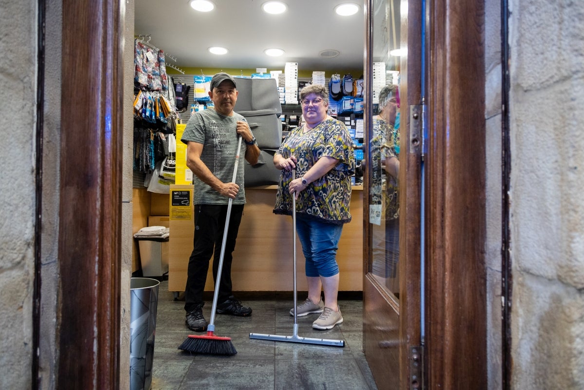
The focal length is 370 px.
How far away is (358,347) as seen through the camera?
2.00 meters

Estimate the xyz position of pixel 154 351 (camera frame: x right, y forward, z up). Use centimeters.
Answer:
(-72, 194, -81)

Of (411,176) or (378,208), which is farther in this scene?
(378,208)

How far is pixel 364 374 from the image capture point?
66.2 inches

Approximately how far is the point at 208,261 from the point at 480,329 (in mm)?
1766

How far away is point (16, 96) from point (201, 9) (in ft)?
11.3

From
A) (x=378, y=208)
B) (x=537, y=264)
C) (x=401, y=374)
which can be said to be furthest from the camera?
(x=378, y=208)

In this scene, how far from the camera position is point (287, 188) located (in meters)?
2.50

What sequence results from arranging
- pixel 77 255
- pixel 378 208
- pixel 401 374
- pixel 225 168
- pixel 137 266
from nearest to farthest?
pixel 77 255, pixel 401 374, pixel 378 208, pixel 225 168, pixel 137 266

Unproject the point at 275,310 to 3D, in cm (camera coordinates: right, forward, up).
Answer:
(-12, 273, -85)

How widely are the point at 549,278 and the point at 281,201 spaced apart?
6.16 ft

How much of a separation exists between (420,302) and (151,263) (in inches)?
134

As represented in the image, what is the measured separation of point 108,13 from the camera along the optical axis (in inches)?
38.3

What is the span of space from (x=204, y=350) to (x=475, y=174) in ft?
5.06

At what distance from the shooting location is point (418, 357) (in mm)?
1071

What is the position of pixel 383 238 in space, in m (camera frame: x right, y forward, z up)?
(0.40, 1.62, -0.19)

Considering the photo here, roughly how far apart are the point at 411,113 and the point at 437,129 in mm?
128

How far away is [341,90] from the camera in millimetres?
5051

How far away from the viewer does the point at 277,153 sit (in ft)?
8.46

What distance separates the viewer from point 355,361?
1.82 meters

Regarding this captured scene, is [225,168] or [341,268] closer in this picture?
[225,168]

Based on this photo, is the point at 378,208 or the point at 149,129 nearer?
the point at 378,208

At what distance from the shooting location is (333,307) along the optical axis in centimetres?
237
